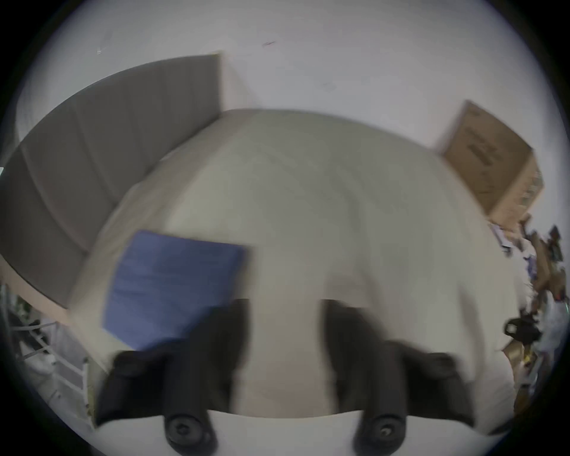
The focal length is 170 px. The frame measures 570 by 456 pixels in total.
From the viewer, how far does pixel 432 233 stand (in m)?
0.349

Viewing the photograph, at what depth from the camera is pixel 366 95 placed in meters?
0.669

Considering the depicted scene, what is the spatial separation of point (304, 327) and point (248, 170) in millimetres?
371

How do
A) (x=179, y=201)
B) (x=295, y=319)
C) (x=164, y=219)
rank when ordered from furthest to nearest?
(x=179, y=201) → (x=164, y=219) → (x=295, y=319)

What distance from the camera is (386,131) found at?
80.6cm

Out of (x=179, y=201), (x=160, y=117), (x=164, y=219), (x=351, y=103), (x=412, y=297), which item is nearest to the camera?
(x=412, y=297)

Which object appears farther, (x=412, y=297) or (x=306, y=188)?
(x=306, y=188)

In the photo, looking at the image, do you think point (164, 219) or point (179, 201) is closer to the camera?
point (164, 219)

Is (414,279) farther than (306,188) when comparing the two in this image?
No

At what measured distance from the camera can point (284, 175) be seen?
1.346 ft

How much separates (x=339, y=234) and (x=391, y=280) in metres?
0.135

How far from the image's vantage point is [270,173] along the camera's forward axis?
409 millimetres

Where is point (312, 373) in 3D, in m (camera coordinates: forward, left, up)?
(0.171, -0.037, -0.196)

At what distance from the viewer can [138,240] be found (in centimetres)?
23.6

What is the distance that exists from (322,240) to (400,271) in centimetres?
17.3

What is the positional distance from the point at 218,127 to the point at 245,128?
4.84 inches

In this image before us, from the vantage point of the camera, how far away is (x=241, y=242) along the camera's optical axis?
0.284 m

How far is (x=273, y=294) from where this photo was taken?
238 millimetres

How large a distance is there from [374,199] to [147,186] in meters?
0.615

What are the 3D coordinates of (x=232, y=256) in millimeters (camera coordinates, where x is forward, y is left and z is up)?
(253, 82, -43)

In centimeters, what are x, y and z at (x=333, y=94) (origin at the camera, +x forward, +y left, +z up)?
(71.1, -26.4, 73.5)

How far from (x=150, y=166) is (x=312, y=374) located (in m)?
0.674

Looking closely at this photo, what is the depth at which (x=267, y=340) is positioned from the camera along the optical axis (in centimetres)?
19.6
